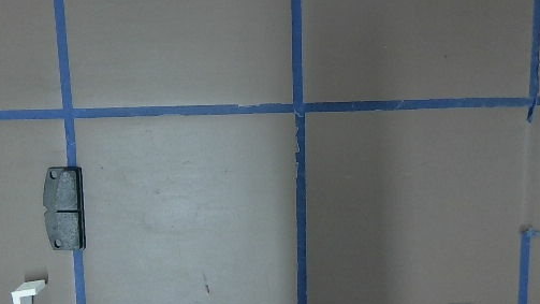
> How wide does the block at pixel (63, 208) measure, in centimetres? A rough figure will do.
Somewhere near 4 centimetres.
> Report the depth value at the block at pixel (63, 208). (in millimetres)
Close to 523 millimetres.
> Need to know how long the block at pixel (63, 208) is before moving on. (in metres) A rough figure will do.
Around 0.09 metres, longest side.
